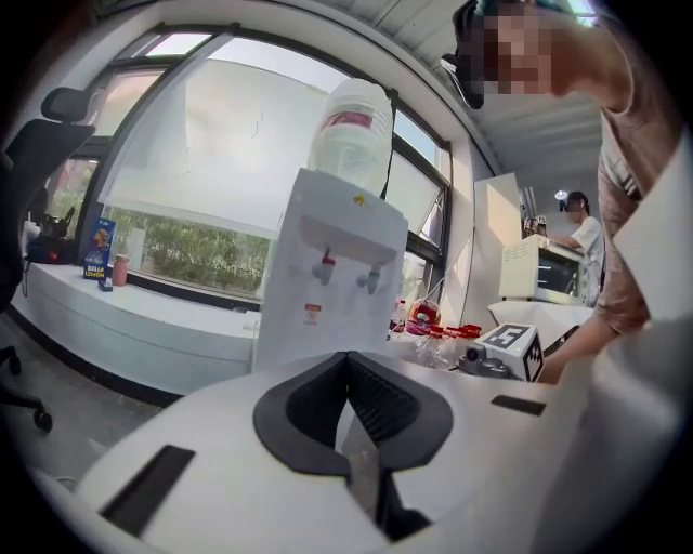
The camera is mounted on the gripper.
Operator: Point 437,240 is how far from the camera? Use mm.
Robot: about 1499 mm
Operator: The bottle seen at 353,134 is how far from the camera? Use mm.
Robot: about 361 mm
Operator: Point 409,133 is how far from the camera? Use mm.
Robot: about 1333 mm
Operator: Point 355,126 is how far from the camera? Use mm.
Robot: about 358 mm
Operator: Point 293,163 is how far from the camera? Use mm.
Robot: about 838 mm
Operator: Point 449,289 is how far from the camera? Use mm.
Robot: about 1359 mm
